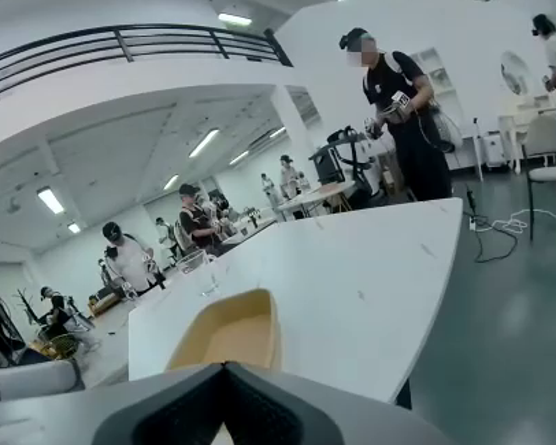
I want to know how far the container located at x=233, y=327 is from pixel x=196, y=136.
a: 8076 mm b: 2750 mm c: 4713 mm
c: 4713 mm
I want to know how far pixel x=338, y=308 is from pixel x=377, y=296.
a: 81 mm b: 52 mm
b: 52 mm
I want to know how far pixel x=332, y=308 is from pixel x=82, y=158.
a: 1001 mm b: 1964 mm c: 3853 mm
c: 3853 mm
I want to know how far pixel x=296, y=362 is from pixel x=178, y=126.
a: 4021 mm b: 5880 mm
a: 4021 mm
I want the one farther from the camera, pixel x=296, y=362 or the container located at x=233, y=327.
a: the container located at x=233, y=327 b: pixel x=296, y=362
a: the container located at x=233, y=327
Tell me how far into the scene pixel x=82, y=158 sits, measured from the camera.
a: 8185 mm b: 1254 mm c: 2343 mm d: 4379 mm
c: 2343 mm
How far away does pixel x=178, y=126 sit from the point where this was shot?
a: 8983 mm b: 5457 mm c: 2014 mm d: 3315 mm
d: 3315 mm
